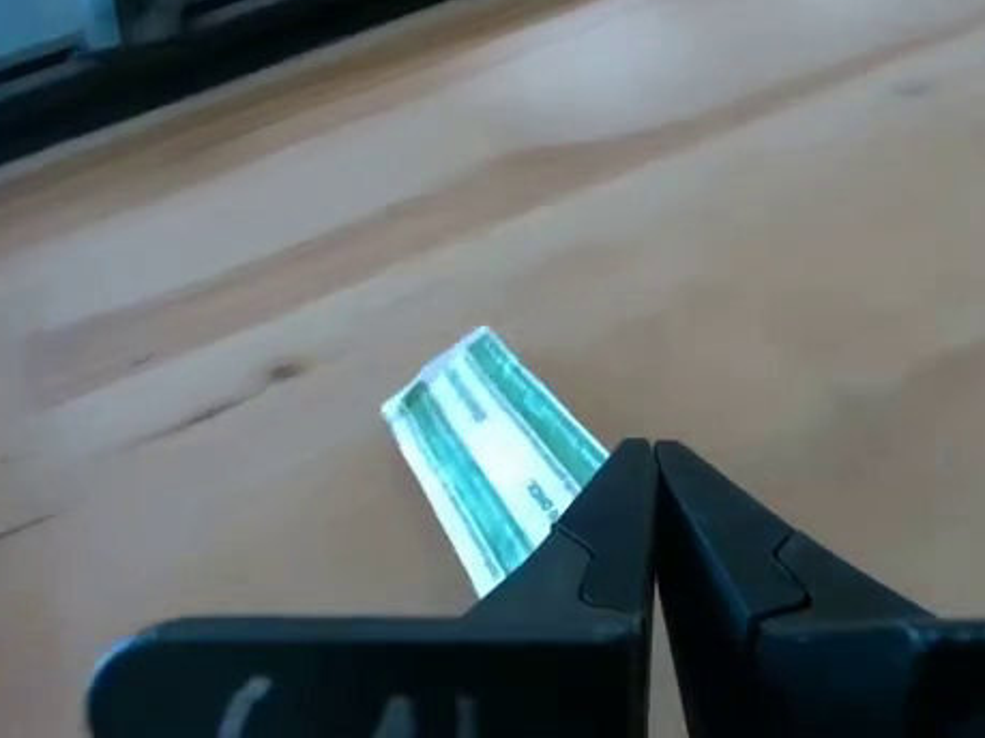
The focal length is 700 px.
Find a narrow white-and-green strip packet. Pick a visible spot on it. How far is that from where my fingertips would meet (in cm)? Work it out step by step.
Where the fingertips would meet: at (661, 480), depth ≈ 11.0 cm
Narrow white-and-green strip packet: at (503, 455), depth ≈ 16.5 cm
Ahead = object depth - fingertip depth = 16.5 - 11.0 = 5.5 cm
Right of the fingertips ≈ -3.2 cm
Down from the fingertips ≈ 0.4 cm
Straight-line distance = sqrt(ahead^2 + right^2 + down^2) = sqrt(5.5^2 + (-3.2)^2 + 0.4^2) = 6.4 cm
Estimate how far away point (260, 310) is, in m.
0.191
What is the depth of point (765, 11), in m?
0.227
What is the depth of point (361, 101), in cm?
22.3
